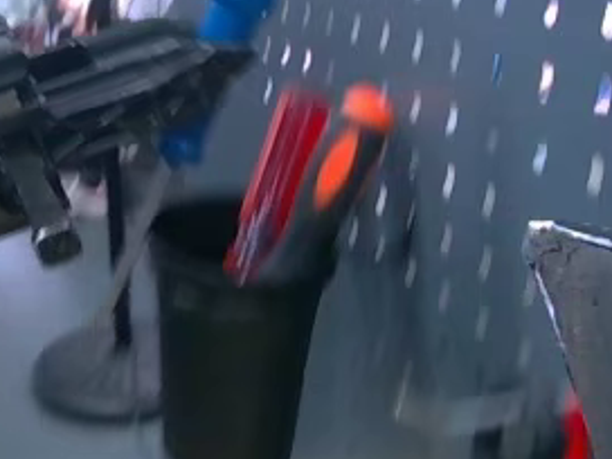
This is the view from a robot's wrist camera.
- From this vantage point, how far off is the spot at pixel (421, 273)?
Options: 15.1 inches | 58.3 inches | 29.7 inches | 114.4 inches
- 15.1 inches
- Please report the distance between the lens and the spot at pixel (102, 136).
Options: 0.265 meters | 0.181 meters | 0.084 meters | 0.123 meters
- 0.265 meters
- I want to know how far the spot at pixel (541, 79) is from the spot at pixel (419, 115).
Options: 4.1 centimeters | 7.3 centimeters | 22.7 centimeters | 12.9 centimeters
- 7.3 centimeters
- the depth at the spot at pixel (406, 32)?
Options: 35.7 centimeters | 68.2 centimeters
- 35.7 centimeters
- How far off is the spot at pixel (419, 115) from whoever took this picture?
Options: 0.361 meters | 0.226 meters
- 0.361 meters
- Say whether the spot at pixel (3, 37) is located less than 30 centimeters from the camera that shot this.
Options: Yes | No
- Yes
